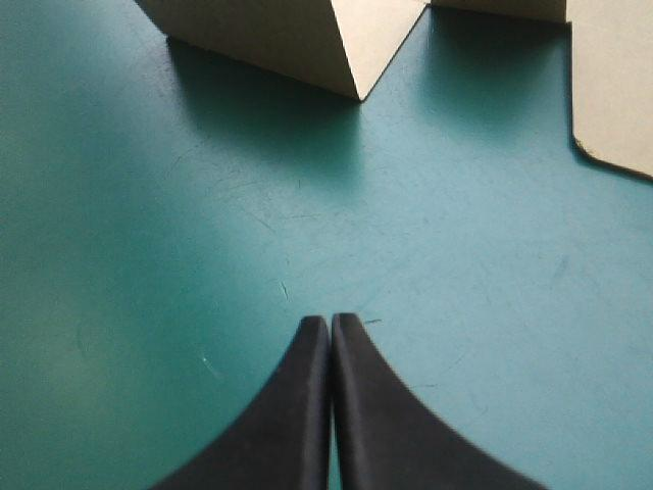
Give me the range from the camera to the spot at column 314, row 141. I need it in centimetres. No need to be exact.
I'd say 33 cm.

What depth would a depth sensor at the camera report for the spot at column 539, row 297 in centimetres? No need to be exact.
Approximately 26 cm.

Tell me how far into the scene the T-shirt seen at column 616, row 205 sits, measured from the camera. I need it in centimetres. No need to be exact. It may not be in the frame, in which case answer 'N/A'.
N/A

camera to the board seen at column 612, row 82 distance pls
I need it in centimetres. No need to be exact. It may not be in the frame, in which case answer 'N/A'.
Close to 33 cm.

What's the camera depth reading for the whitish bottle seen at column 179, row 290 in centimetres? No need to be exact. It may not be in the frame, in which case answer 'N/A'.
N/A

